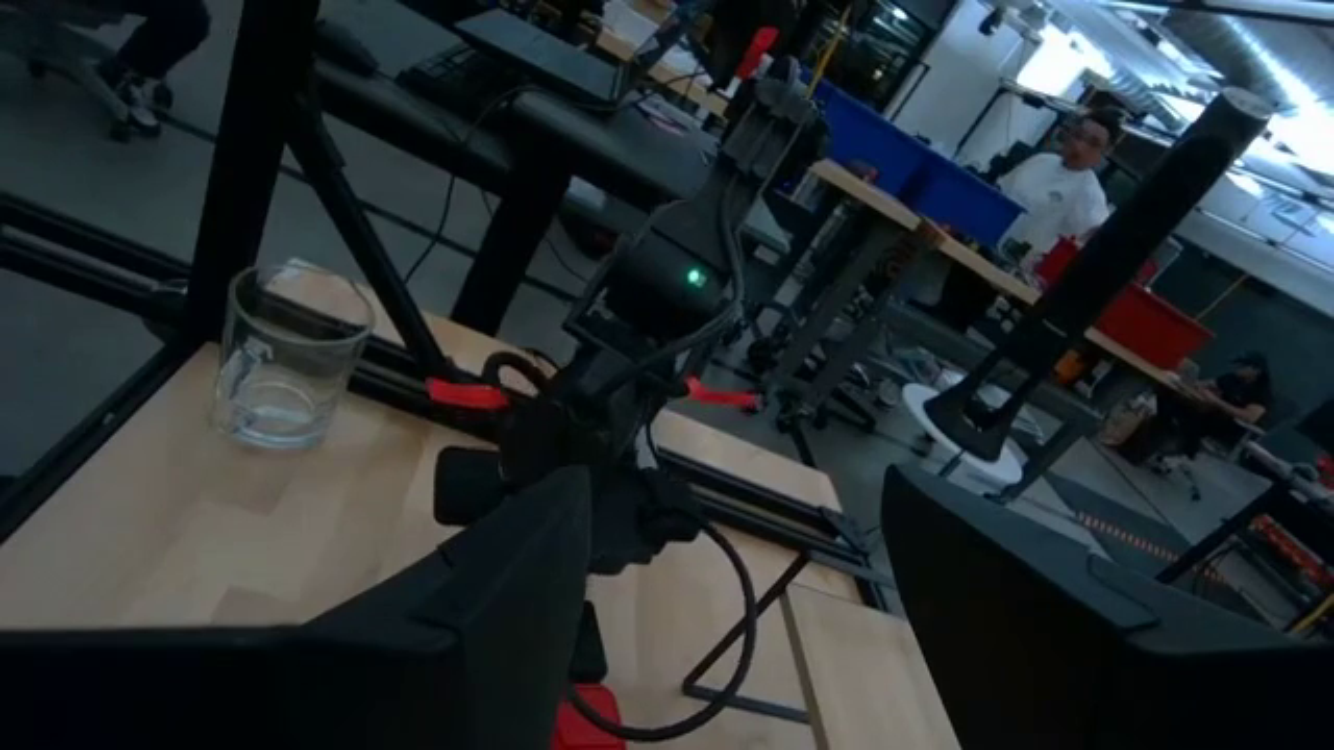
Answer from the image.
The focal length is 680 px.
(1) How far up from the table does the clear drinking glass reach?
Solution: I'd say 107mm.
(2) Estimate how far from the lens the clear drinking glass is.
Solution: Roughly 496mm.
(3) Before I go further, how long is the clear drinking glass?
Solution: Around 153mm, longest side.
